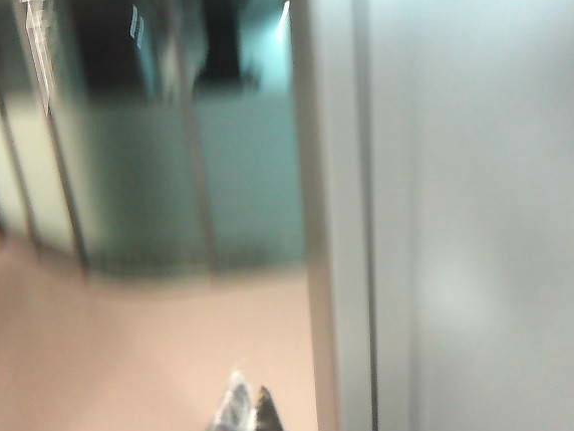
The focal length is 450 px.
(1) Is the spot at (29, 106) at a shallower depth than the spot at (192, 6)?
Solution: no
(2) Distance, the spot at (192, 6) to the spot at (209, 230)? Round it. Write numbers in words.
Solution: one hundred nineteen centimetres
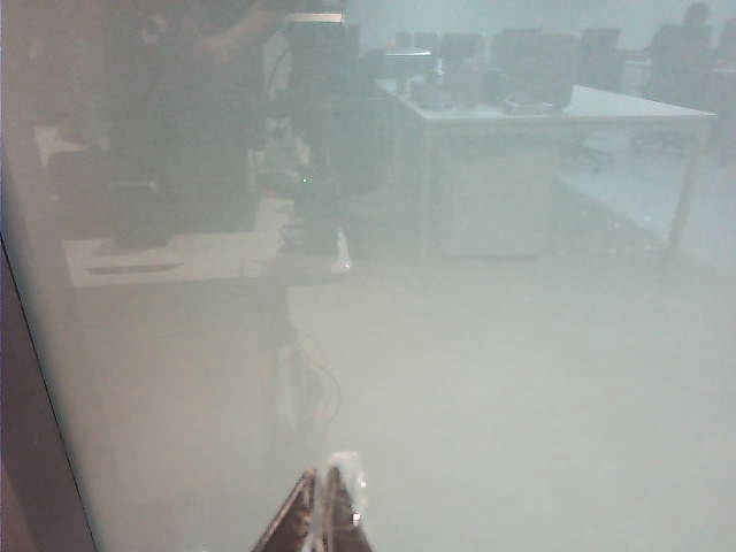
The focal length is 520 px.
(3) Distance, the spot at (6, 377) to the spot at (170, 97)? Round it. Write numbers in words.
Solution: twenty-one centimetres
